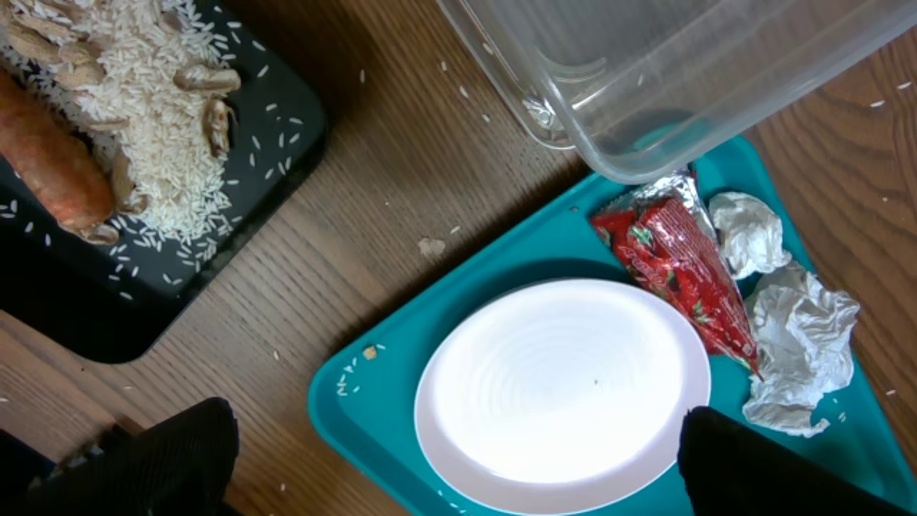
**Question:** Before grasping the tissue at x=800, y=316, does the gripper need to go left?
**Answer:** nope

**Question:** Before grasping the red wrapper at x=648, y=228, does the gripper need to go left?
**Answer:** nope

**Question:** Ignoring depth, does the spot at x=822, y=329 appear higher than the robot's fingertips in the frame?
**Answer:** yep

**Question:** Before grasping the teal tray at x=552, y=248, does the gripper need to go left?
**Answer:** nope

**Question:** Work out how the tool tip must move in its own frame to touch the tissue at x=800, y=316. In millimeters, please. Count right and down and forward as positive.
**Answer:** 187, 67, 143

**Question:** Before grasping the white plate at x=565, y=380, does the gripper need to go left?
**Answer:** nope

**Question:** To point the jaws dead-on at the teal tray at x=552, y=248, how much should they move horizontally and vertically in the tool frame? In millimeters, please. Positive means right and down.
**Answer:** 53, 41

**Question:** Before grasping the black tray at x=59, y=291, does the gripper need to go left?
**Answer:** yep

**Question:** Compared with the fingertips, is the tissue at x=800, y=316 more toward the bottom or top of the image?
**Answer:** top

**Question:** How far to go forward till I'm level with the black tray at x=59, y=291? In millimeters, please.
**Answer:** 145

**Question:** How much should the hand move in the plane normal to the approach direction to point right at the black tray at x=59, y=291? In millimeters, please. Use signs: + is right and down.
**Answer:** -217, 53

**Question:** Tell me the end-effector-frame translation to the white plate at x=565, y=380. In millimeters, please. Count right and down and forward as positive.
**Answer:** 68, 131, 166

